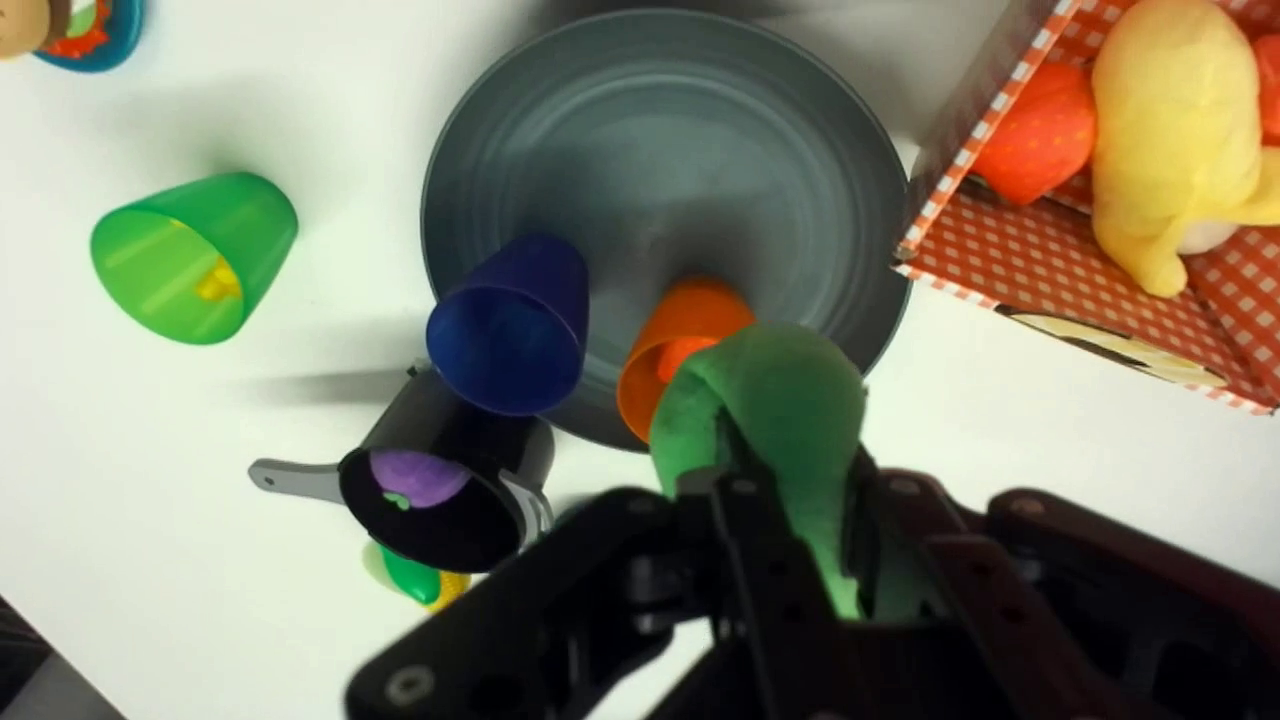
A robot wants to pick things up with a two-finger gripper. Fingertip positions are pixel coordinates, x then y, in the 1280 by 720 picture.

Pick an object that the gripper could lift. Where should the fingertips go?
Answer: [[130, 186], [267, 316]]

